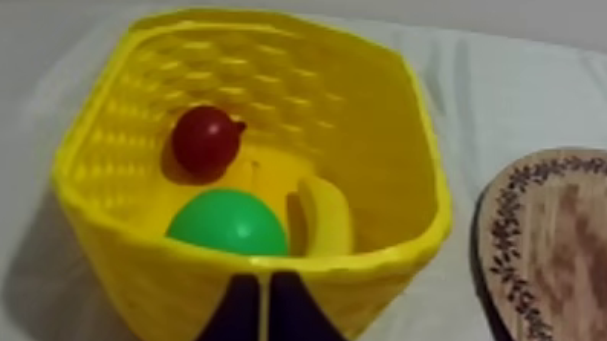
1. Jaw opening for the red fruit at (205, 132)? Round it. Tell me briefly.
Looks like 2 inches.
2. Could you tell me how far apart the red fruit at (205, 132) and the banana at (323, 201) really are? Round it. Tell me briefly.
About 4 inches apart.
